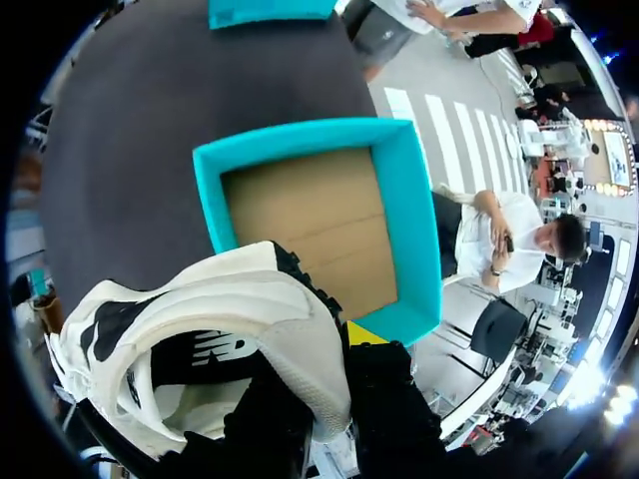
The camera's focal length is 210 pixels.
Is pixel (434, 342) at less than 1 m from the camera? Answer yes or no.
no
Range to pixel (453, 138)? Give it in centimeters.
around 146 cm
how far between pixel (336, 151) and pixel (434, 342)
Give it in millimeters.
around 2051 mm
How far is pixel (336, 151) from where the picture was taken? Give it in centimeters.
around 37 cm
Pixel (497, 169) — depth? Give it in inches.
around 70 in
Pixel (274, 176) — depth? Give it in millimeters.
around 337 mm
